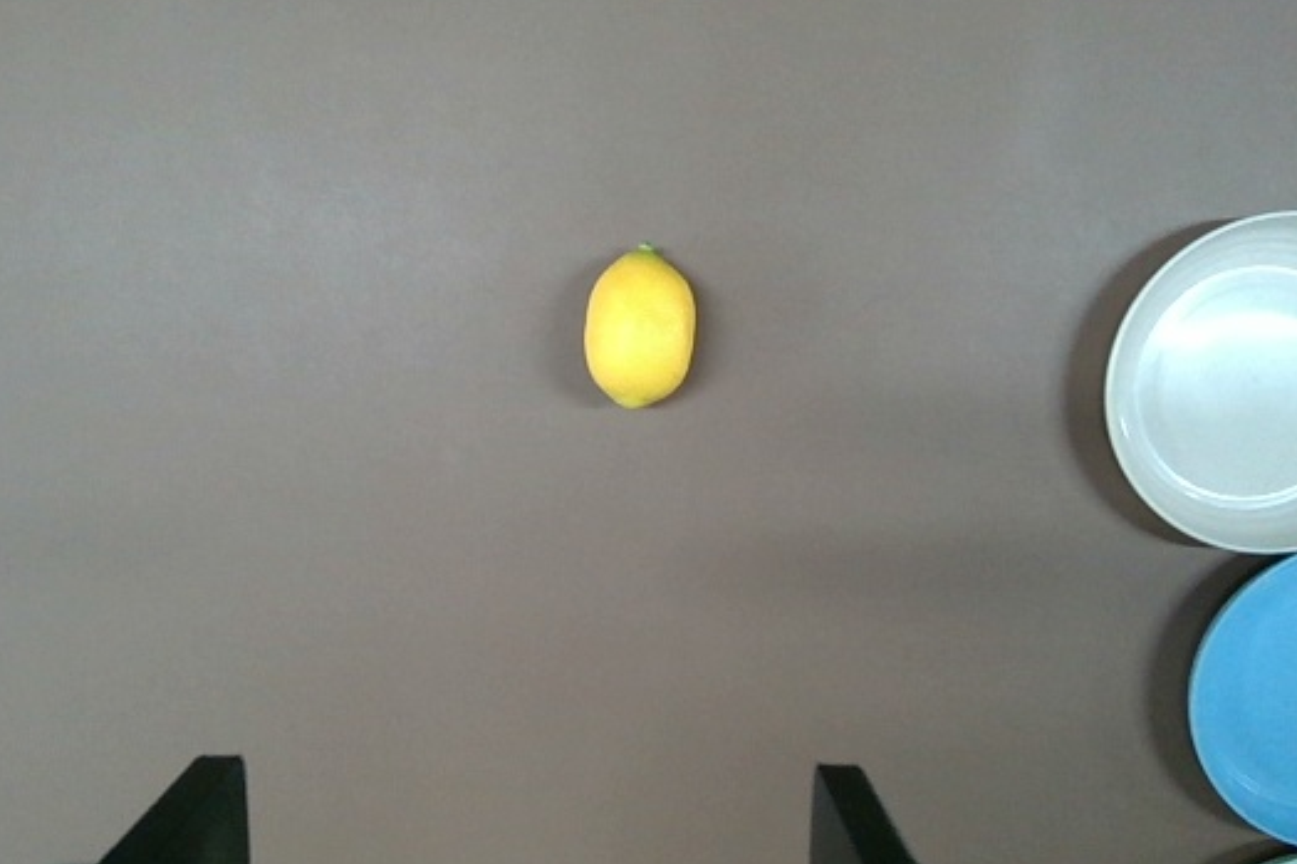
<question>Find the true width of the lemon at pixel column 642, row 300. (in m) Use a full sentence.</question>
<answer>A gripper closing on the lemon at pixel column 642, row 300 needs an opening of about 0.061 m.</answer>
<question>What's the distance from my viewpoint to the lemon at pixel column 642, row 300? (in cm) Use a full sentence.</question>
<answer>In this image, the depth of the lemon at pixel column 642, row 300 is roughly 52.9 cm.</answer>
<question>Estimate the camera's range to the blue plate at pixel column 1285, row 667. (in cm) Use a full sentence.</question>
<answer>The blue plate at pixel column 1285, row 667 is at a depth of 59.2 cm.</answer>
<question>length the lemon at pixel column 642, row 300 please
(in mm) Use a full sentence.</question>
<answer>Physically, the lemon at pixel column 642, row 300 is about 92 mm in length.</answer>
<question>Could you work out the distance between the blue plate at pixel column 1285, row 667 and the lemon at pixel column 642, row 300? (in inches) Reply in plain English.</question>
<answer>Straight-line distance, the blue plate at pixel column 1285, row 667 to the lemon at pixel column 642, row 300: 18.3 in.</answer>
